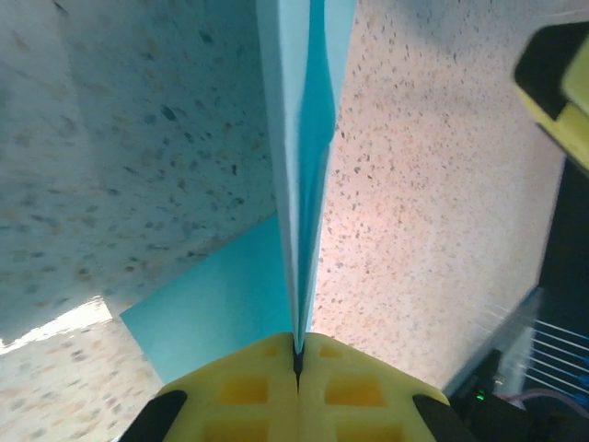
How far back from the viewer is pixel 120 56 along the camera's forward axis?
94 millimetres

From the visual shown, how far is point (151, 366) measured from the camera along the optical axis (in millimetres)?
120

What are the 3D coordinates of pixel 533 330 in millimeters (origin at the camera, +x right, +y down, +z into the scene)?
(403, 185, 598)

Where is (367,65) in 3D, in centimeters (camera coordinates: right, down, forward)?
(3.4, -7.1, 16.4)

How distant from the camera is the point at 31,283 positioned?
0.298 ft

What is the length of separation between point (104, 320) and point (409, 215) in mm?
175

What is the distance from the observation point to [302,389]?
64 millimetres

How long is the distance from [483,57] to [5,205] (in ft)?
0.921

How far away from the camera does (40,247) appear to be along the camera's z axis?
0.297 ft

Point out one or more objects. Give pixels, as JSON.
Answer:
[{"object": "sheet", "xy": [296, 138]}]

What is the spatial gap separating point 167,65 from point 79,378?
9.5 cm

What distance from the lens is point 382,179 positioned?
192mm

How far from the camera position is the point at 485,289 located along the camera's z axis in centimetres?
37.2

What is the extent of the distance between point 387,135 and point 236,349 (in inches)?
5.05

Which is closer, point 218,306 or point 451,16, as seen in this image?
point 218,306

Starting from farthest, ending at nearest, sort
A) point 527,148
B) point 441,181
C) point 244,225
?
point 527,148, point 441,181, point 244,225

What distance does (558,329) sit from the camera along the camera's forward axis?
57.1 centimetres

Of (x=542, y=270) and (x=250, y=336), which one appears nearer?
(x=250, y=336)
